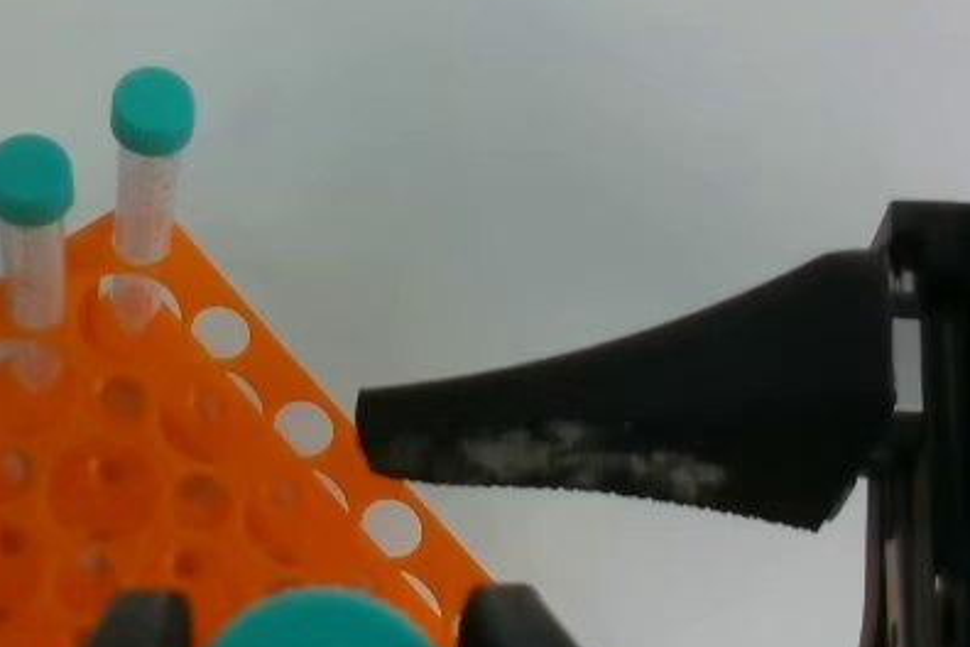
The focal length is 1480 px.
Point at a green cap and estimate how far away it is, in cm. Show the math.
Location: (155, 104)
Edges: (153, 67), (153, 155)
Span in the image = 155 - 67 = 88 px
Real span ~ 2.2 cm
Depth = focal length * real span / span in the image = 1480 * 2.2 / 88 = 37.0 cm
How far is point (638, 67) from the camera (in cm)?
54.1
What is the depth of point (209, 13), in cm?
52.5
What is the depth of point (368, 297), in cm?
47.5
